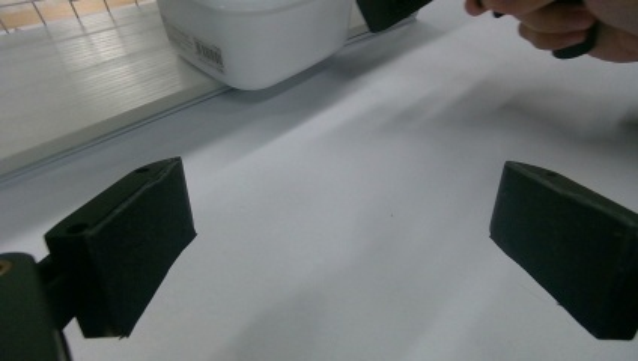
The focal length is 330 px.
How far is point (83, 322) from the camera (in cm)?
6.3
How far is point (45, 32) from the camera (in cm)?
26.3
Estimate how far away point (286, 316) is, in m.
0.141
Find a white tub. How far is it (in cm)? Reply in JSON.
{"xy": [259, 38], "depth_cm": 19.7}
